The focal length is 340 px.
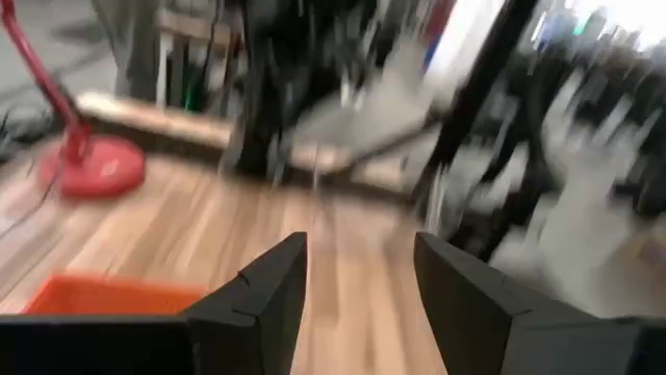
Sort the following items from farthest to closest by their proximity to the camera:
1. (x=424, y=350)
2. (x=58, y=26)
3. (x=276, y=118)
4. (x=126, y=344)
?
(x=58, y=26) → (x=276, y=118) → (x=424, y=350) → (x=126, y=344)

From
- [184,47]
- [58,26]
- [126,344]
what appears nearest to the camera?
[126,344]

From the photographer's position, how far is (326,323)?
0.46 meters

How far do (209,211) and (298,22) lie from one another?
343 mm

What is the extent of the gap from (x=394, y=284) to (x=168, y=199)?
1.340 ft

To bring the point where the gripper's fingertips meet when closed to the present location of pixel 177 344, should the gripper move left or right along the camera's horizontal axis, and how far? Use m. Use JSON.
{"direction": "left", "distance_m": 0.026}

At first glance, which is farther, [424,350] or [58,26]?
[58,26]

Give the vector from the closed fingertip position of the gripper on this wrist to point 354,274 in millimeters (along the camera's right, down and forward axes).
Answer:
(21, 119, 445)

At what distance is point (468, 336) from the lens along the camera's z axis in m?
0.07

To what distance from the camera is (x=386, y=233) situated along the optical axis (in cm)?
67.2

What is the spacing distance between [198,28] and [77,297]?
1528 millimetres

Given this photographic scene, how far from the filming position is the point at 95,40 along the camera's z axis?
10.849ft

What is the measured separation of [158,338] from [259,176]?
66.6 cm

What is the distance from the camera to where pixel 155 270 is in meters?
0.45

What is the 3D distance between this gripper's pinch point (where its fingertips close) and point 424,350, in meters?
0.43

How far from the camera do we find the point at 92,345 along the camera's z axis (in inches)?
1.32

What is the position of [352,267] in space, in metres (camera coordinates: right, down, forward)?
(0.029, 0.129, 0.567)

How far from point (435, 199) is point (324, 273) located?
0.947ft

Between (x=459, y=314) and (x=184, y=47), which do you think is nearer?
(x=459, y=314)

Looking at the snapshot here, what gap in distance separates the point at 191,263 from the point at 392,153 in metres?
0.42

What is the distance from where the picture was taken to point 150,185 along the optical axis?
58.2 cm

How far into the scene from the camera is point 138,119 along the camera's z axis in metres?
0.72

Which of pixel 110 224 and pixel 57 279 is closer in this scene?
pixel 57 279

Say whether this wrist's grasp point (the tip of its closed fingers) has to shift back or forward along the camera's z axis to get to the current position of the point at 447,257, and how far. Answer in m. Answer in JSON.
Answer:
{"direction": "back", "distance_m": 0.024}

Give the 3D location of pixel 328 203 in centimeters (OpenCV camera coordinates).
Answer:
(-1.4, 2.8, 69.9)

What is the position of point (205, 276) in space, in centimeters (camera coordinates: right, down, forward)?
(-18.1, 12.0, 46.8)

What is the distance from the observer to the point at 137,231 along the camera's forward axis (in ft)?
1.62
